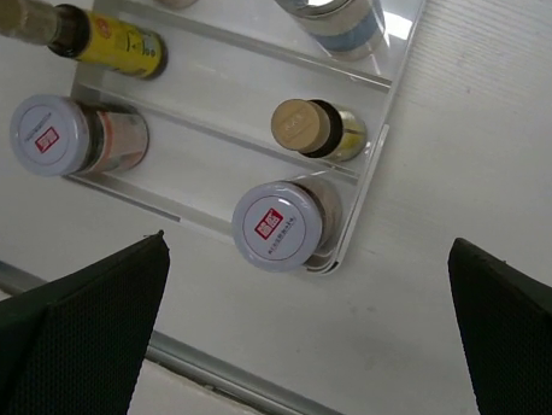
**Question:** L/R offset to the white ribbed rectangular tray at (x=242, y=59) from the tips?
**Answer:** left: 6.8 cm

**Question:** Which is closer to the hand's fingertips, the red label at (x=266, y=226) or the slim yellow tan-capped bottle at (x=78, y=35)?
**Answer:** the red label

**Question:** remaining TCP advance to the white ribbed rectangular tray?
**Answer:** 26.7 cm

